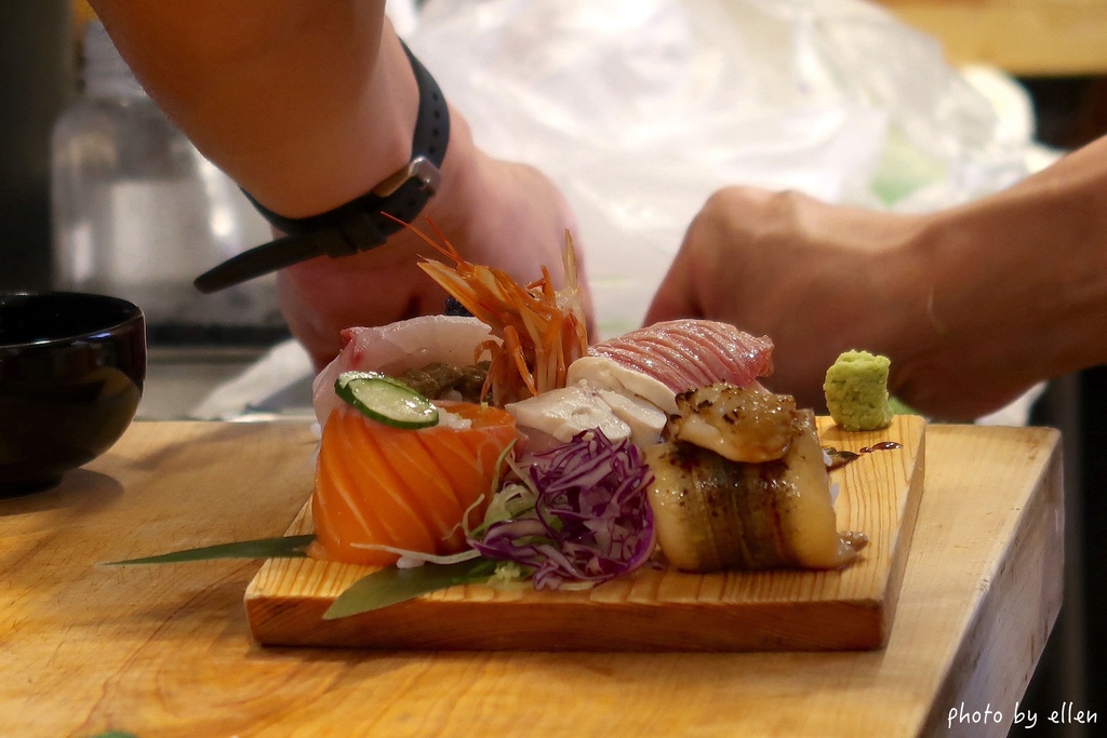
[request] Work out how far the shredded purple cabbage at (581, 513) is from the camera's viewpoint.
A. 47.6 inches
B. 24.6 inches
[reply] B
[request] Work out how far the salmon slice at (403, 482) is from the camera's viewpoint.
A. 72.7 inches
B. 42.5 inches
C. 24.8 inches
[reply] C
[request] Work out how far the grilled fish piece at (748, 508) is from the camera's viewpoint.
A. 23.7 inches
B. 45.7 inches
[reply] A
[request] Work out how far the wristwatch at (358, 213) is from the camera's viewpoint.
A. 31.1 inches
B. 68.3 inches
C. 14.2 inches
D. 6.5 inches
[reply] A
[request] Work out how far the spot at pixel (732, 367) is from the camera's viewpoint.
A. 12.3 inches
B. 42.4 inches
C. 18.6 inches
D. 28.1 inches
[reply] D
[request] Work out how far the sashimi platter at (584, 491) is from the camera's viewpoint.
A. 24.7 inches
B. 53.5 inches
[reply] A
